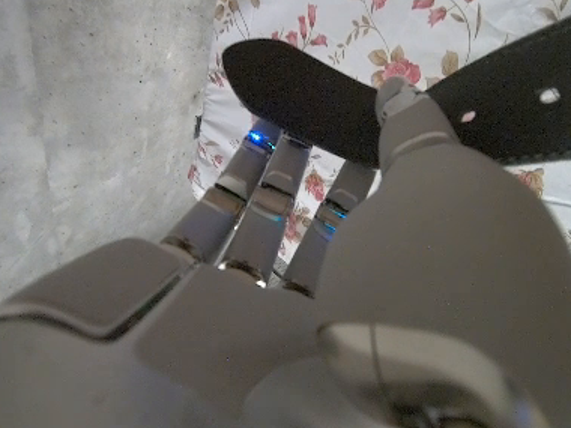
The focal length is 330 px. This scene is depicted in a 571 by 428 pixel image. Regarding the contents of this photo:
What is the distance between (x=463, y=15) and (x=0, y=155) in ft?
2.15

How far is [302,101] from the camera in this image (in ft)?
0.46

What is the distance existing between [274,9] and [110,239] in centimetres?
69.9

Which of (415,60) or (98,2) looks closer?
(415,60)

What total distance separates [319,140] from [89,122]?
0.62m

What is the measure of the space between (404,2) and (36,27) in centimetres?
47.1

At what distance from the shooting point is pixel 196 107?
84.9 centimetres

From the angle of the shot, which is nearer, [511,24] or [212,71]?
[511,24]

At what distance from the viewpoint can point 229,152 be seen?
633 mm

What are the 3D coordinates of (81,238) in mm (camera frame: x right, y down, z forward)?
(-468, 52, 809)

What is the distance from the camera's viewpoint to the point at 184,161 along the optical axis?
0.96 metres

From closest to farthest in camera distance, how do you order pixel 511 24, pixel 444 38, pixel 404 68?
pixel 511 24
pixel 444 38
pixel 404 68

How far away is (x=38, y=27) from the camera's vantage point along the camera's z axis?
1.532 feet

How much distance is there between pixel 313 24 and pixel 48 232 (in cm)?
64.2

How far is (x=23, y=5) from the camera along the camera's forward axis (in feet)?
1.44

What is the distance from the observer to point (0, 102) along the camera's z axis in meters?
0.49

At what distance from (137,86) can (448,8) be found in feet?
1.81

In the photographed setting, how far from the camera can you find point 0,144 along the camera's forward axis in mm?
527

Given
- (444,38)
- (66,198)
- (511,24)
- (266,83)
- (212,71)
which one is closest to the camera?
(266,83)

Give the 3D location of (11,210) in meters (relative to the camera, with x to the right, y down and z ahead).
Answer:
(-0.470, -0.004, 0.612)

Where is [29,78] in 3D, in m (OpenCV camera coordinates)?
(-0.359, -0.176, 0.499)

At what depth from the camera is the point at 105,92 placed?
0.61 meters

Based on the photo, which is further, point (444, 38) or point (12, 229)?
point (12, 229)
